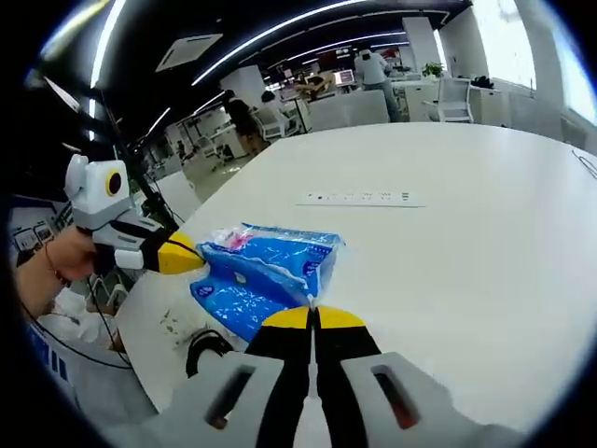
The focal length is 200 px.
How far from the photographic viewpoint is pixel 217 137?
13.103 ft

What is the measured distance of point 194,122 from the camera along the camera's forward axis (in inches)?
174.29

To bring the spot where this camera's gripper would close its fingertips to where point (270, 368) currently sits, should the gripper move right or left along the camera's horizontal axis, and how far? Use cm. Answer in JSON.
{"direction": "left", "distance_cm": 2.4}

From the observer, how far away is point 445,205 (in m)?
0.318

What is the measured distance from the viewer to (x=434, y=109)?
64.98 inches

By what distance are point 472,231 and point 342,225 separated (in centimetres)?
24.8

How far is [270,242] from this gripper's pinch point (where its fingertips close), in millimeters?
75

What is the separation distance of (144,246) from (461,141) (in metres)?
0.819

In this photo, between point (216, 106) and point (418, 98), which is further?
point (216, 106)

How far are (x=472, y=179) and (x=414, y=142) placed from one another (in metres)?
0.276

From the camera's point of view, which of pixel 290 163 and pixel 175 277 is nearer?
pixel 175 277

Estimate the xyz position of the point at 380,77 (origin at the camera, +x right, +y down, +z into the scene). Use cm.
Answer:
(91.9, -181.2, 195.3)

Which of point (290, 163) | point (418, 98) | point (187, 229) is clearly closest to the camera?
point (187, 229)

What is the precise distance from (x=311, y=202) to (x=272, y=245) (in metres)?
0.303

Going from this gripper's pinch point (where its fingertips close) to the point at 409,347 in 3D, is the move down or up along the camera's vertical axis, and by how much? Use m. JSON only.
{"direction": "down", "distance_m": 0.097}

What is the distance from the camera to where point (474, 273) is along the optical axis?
20.1cm

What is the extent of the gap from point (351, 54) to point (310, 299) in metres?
3.437

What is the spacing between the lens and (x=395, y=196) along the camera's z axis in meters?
0.387

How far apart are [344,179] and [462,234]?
0.321 meters

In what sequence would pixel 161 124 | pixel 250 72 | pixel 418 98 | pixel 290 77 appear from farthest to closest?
pixel 250 72 → pixel 161 124 → pixel 290 77 → pixel 418 98

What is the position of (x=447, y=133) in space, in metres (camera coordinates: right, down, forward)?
(0.517, -0.314, 0.553)

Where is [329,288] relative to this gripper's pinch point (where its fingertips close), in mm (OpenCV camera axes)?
(19, 49, 149)

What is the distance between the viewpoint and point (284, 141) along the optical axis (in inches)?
40.15

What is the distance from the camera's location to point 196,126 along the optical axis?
4.430m

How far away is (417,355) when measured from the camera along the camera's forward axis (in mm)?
161

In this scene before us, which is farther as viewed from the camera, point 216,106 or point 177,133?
point 216,106

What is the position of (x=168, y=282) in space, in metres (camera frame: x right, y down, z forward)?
(-0.370, 0.170, 0.400)
